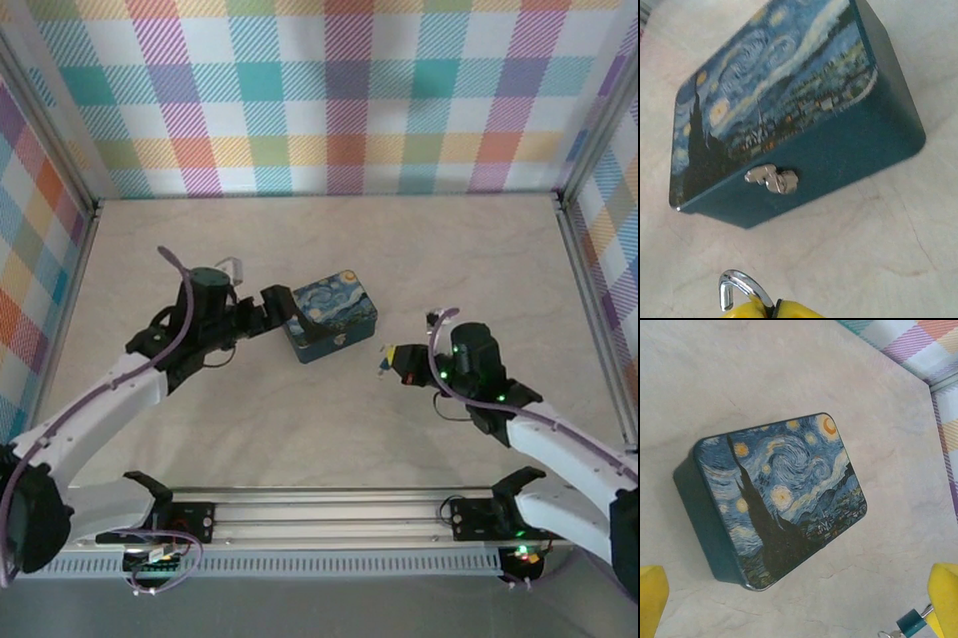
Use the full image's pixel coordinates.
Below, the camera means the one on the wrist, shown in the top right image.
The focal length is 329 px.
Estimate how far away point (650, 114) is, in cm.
54.6
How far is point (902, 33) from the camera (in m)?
0.242
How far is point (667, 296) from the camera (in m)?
0.347
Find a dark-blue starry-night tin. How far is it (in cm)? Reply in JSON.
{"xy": [786, 105], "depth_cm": 18.9}
